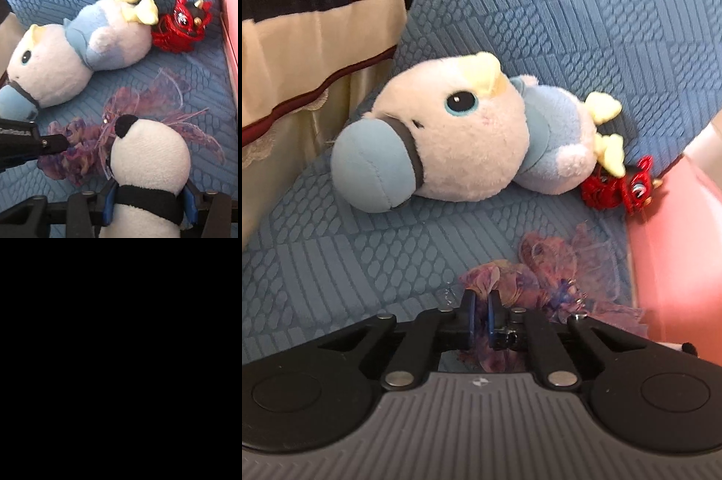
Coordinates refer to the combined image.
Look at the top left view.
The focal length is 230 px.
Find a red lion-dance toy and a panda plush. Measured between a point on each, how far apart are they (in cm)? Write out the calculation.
Red lion-dance toy: at (183, 22), depth: about 26.3 cm
Panda plush: at (150, 153), depth: about 11.4 cm
Gap in the image plane: about 15.6 cm
Depth gap = 26.3 - 11.4 = 14.9 cm
Straight-line distance = sqrt(gap in the image plane^2 + depth gap^2) = sqrt(15.6^2 + 14.9^2) = 21.6 cm
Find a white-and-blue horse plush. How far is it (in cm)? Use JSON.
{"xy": [71, 62], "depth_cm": 28.3}
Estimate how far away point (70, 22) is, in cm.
28.9
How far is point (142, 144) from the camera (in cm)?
11.6
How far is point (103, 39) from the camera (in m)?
0.264
